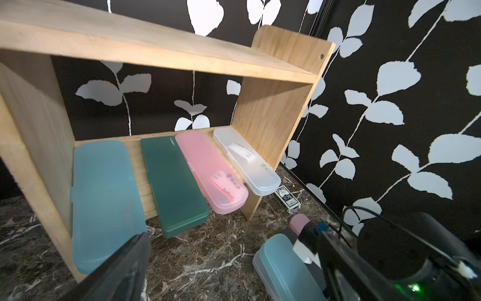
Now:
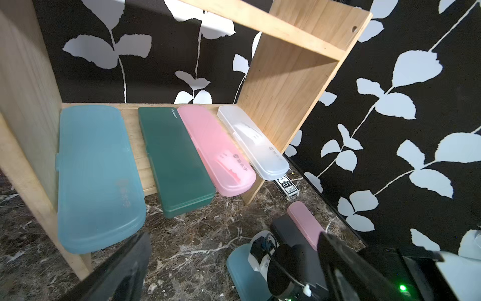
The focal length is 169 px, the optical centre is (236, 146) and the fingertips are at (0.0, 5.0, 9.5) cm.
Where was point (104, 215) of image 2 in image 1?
[111, 238]
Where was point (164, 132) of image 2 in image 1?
[163, 159]
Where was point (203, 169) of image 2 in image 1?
[197, 191]
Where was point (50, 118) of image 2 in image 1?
[66, 157]
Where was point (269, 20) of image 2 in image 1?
[239, 65]
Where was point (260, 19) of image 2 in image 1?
[230, 66]
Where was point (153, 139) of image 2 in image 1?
[153, 166]
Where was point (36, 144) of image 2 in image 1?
[56, 181]
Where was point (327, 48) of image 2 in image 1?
[298, 76]
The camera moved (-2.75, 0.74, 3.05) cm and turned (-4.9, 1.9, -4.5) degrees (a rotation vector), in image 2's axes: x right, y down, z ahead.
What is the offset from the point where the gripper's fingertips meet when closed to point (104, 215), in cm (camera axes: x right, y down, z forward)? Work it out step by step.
In image 1: (111, 238)
Lens distortion: small
With the camera's turn undone = (111, 238) rotated by (4.9, -1.9, 4.5) degrees = (101, 212)
Shift in x = 101 - 104 = -3 px, too small to triangulate
Depth ≈ 17.4 cm
Right of the camera ≈ -13.6 cm
Down from the camera ≈ 6.7 cm
Offset = (right, down, depth) - fingertips = (-13.6, 6.7, 17.4) - (0.0, 5.0, 9.5) = (-13.6, 1.7, 7.9) cm
Between the fingers? no
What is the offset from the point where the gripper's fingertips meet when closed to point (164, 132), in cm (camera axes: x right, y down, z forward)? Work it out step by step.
In image 1: (163, 159)
Lens distortion: small
With the camera's turn undone = (163, 159) rotated by (4.9, -1.9, 4.5) degrees = (156, 139)
Shift in x = 156 - 164 = -8 px, too small to triangulate
Depth ≈ 27.8 cm
Right of the camera ≈ -11.8 cm
Down from the camera ≈ -2.1 cm
Offset = (right, down, depth) - fingertips = (-11.8, -2.1, 27.8) - (0.0, 5.0, 9.5) = (-11.8, -7.1, 18.3) cm
Between the fingers? no
